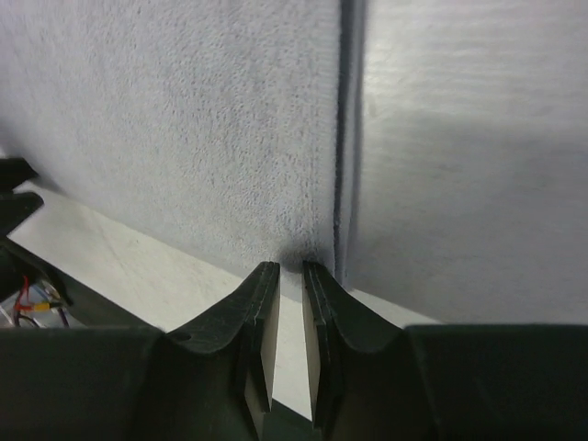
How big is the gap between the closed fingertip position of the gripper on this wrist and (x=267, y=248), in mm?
14

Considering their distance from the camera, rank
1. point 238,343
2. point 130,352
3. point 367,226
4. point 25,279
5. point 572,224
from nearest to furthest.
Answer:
1. point 130,352
2. point 238,343
3. point 572,224
4. point 367,226
5. point 25,279

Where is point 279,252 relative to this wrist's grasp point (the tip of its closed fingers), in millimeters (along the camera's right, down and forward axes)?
(-2, -5, 7)

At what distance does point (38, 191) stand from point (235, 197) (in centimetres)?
22.2

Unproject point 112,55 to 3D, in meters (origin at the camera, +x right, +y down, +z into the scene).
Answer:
(-0.070, -0.064, 0.140)

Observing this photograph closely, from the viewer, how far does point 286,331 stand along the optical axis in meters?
0.197

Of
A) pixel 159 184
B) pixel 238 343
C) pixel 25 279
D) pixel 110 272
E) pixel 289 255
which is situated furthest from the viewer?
pixel 25 279

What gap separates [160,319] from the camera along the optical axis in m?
0.306

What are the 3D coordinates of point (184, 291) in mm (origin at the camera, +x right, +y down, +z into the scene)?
(-72, 49, 242)

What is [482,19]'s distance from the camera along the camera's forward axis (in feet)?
0.242

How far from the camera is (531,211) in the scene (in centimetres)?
9.0

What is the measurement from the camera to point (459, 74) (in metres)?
0.082

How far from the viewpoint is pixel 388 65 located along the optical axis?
89 millimetres

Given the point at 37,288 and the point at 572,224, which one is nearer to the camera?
the point at 572,224

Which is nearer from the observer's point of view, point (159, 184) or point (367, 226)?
point (367, 226)

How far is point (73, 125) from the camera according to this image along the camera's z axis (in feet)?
0.623

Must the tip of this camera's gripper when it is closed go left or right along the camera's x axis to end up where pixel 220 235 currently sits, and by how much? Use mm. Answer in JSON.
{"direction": "left", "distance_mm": 32}

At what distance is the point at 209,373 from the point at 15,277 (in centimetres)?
53.1

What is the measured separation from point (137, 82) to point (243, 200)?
62 mm

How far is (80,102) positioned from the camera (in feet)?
0.566

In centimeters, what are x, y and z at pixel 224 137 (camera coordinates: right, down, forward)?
(-2.5, -3.0, 13.3)

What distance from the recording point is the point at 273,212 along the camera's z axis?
0.143 meters

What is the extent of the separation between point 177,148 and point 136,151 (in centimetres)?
3.1

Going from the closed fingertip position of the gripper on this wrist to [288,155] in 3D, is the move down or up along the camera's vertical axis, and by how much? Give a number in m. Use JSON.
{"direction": "up", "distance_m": 0.040}

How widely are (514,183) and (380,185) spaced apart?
0.116ft

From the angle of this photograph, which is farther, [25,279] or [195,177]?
[25,279]

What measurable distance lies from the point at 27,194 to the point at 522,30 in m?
0.265
